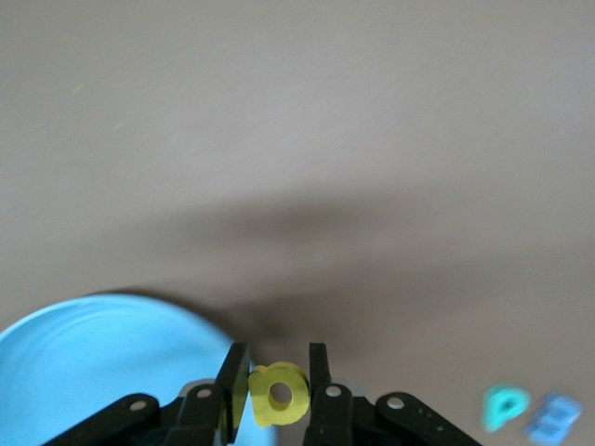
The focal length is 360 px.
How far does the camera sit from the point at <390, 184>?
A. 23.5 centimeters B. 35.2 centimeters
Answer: A.
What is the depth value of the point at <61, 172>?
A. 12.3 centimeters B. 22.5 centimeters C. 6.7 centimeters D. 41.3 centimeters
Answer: B.
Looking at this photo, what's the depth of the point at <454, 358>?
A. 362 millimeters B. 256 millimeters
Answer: B.
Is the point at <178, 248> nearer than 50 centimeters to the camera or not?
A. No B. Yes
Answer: B.
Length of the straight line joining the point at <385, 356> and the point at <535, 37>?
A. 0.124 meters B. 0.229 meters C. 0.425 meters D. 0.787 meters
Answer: B.
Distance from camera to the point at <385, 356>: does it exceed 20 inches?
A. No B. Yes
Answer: A.
